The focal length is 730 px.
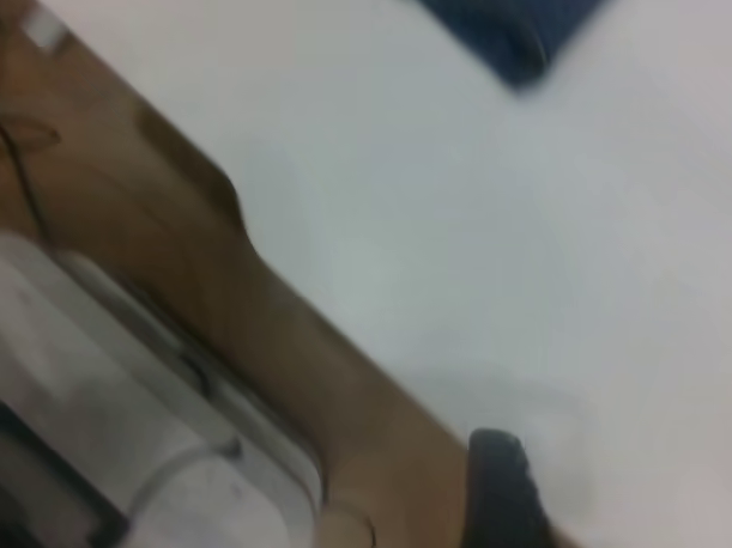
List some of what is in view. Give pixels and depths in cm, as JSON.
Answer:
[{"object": "pants", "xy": [515, 25], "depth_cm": 44.9}]

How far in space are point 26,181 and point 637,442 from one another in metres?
0.401

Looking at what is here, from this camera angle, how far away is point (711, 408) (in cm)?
43.9

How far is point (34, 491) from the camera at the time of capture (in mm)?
417

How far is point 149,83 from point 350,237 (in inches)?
6.16

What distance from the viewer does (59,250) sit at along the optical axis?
43.8cm

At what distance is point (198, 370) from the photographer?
16.91 inches

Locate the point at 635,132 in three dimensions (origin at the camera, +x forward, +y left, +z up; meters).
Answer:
(0.451, -0.165, 0.087)

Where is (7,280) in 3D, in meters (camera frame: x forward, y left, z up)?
(0.429, 0.209, -0.004)

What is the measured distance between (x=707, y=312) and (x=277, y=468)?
27.2cm

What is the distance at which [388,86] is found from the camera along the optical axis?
45.3cm

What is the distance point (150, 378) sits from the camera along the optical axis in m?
0.424

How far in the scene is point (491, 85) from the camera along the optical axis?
0.453 metres

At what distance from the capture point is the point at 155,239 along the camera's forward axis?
44.3 centimetres

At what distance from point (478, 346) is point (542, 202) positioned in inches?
3.79
